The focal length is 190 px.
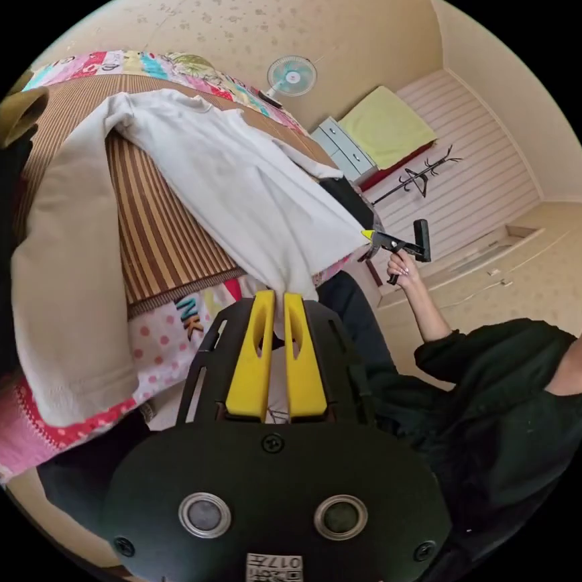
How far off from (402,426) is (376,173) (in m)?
2.83

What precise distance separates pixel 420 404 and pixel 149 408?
85.2 centimetres

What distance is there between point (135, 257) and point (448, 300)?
1940mm

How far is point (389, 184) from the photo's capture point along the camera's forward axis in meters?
2.29

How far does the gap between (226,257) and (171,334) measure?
13.1cm

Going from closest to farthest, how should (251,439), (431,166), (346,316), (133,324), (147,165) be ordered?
(251,439) → (133,324) → (147,165) → (346,316) → (431,166)

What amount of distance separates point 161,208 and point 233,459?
30.1 centimetres

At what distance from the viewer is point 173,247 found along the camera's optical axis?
8.41 inches

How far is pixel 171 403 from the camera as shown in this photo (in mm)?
651

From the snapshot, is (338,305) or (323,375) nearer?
(323,375)

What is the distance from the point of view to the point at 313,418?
0.06 m

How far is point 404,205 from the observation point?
2.35 m

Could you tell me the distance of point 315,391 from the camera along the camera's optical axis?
0.07 metres

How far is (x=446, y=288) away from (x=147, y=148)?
2.24 meters

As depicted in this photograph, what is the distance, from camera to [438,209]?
6.864ft

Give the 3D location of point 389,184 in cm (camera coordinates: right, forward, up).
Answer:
(144.2, 230.0, 154.6)

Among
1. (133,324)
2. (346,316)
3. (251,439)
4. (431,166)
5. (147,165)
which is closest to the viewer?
(251,439)

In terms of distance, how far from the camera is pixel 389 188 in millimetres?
2318

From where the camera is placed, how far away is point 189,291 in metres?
0.21

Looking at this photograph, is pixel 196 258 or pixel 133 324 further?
pixel 196 258

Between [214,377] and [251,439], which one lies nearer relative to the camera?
[251,439]

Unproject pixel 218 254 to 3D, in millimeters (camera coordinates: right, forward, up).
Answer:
(-104, 258, 53)

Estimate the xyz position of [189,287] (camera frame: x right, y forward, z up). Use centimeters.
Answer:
(-12.4, 21.1, 0.4)
